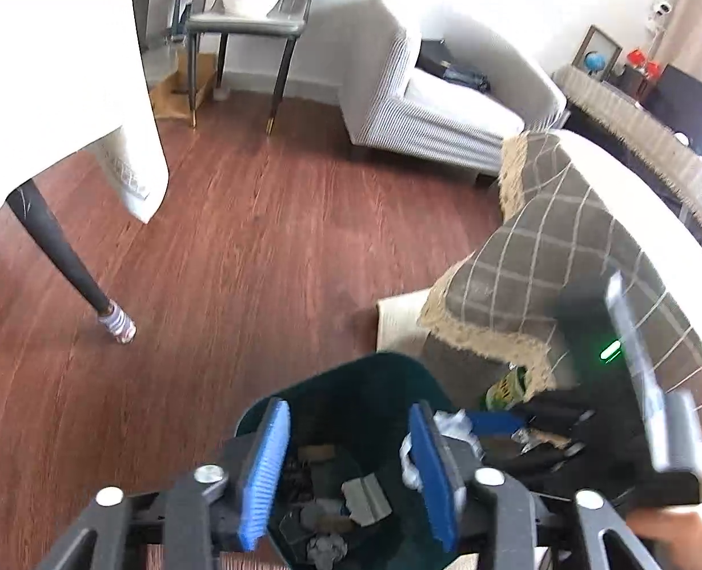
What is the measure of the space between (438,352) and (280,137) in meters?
0.990

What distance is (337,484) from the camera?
49.5cm

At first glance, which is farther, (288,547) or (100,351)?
(100,351)

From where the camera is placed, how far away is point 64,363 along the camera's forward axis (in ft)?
1.611

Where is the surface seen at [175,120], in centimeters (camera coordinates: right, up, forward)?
(-68.2, 66.8, 115.4)

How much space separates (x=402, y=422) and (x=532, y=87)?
4.112 feet

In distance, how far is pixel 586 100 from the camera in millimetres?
1206

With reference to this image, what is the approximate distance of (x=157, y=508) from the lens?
2.48 inches

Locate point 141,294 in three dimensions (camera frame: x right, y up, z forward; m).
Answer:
(-0.436, -0.010, 0.640)

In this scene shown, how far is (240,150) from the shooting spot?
42.62 inches

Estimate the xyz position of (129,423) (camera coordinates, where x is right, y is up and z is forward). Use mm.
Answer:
(-376, -223, 473)

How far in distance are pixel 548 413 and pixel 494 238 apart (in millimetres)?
184

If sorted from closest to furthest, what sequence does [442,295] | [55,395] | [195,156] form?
[442,295], [55,395], [195,156]

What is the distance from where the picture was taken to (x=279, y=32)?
3.017 ft

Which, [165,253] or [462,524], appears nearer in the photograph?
[462,524]

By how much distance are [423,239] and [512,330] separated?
70.0 cm

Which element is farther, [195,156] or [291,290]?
[195,156]

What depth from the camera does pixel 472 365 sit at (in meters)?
0.573

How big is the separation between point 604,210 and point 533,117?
1.098m

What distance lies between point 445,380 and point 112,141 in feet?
1.884

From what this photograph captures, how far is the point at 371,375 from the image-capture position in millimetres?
384

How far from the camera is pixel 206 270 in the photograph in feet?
2.374

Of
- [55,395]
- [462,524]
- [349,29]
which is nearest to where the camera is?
[462,524]
